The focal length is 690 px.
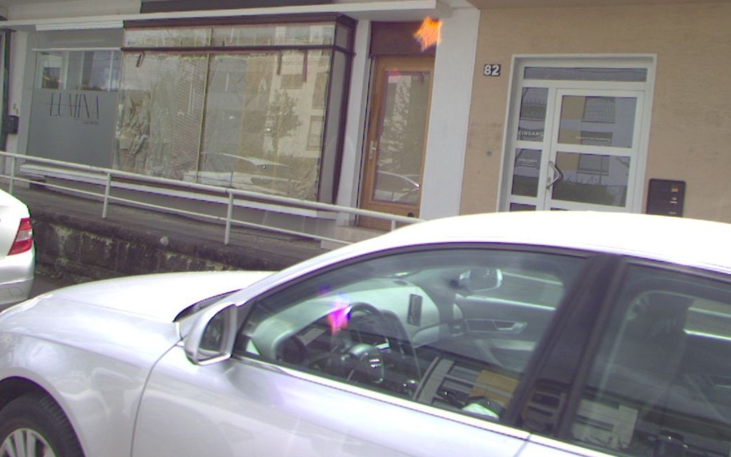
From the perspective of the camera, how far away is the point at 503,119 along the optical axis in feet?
27.3

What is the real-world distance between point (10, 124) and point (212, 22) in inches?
229

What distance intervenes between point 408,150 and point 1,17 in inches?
359

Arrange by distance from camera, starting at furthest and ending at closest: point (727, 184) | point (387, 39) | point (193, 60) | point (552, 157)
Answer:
point (193, 60) > point (387, 39) > point (552, 157) > point (727, 184)

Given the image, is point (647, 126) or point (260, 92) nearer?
point (647, 126)

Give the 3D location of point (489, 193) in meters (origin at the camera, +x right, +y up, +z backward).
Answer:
(1.51, 0.42, -8.41)

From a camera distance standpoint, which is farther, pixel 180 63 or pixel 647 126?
pixel 180 63

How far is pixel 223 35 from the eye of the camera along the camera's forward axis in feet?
33.4

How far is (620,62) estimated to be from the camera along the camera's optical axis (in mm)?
7772

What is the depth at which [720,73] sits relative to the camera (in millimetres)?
7107

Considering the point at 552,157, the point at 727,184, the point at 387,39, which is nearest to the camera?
the point at 727,184

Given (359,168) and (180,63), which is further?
(180,63)

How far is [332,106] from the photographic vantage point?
9.53 metres

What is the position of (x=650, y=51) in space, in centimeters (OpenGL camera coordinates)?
(310, 186, -745)

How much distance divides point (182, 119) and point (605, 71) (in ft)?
20.1

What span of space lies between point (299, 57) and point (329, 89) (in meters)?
0.70

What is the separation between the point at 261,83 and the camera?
9691 millimetres

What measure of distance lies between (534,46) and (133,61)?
660cm

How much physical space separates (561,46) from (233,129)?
470 centimetres

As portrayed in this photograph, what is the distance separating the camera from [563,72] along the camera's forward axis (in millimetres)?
8100

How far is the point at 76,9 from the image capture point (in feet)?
40.4

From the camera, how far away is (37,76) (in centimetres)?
1348

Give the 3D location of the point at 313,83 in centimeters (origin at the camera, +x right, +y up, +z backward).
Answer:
(-71, 189, -926)
